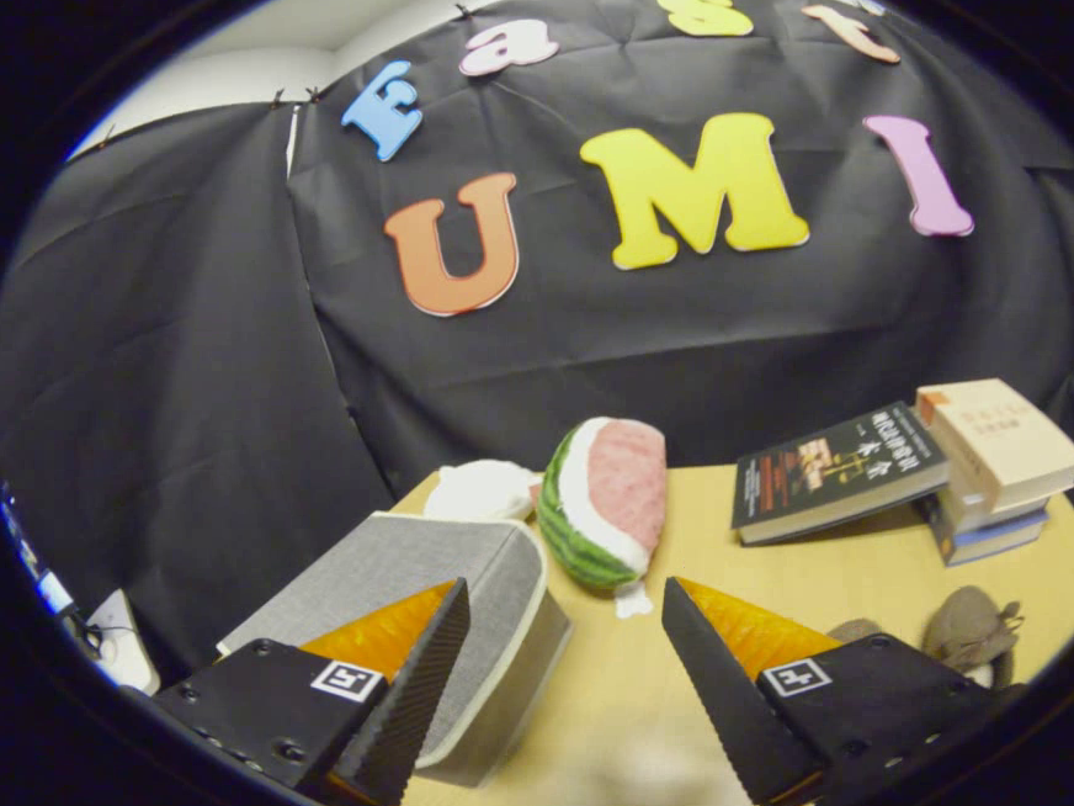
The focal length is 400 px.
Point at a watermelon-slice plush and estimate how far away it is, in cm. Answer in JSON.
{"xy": [601, 494], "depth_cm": 42.1}
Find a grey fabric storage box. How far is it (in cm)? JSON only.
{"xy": [503, 675], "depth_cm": 24.1}
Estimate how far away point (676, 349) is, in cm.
68.4
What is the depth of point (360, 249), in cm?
80.4
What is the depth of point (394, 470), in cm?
101.7
